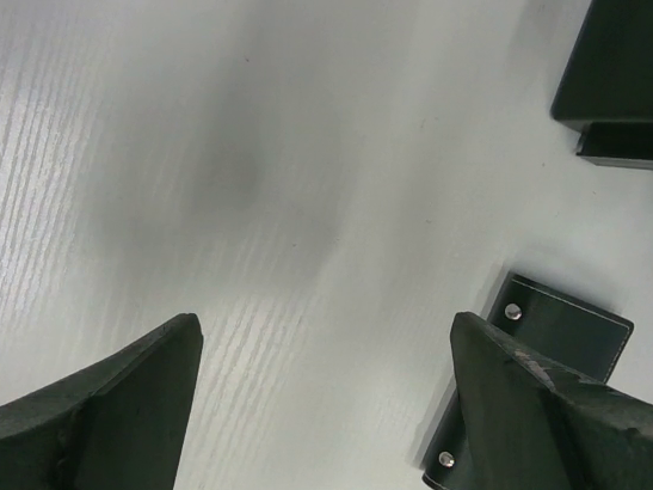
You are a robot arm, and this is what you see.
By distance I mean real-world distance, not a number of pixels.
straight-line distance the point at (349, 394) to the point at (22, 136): 152 millimetres.
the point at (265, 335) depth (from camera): 198 millimetres.
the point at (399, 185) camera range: 204 millimetres.
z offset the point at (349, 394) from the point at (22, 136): 59 millimetres.
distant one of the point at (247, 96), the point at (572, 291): The point at (572, 291).
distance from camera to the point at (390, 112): 196 millimetres.
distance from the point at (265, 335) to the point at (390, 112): 97 millimetres.
